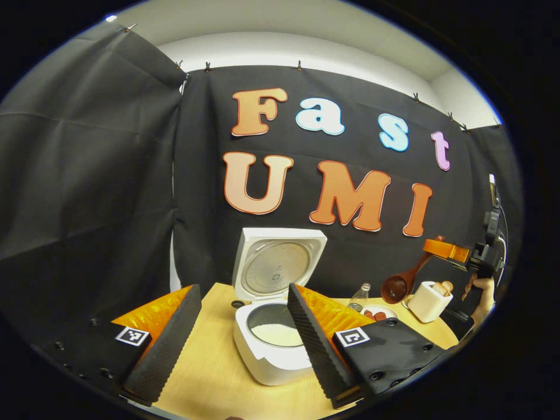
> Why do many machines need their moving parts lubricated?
Lubrication reduces friction and wear between parts that rub against each other.
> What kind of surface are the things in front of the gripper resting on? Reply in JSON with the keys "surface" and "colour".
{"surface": "tabletop", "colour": "light wood"}
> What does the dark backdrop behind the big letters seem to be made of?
Black fabric
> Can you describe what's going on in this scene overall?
A fisheye view shows two gripper fingers with orange inner parts reaching toward a white appliance with its lid open on a light wooden table. Behind it hangs a black backdrop with colourful letters reading "Fast UMI". On the right, another gripper-like device is near a brown ladle and a white container.
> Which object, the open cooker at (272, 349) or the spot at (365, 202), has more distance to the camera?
the spot at (365, 202)
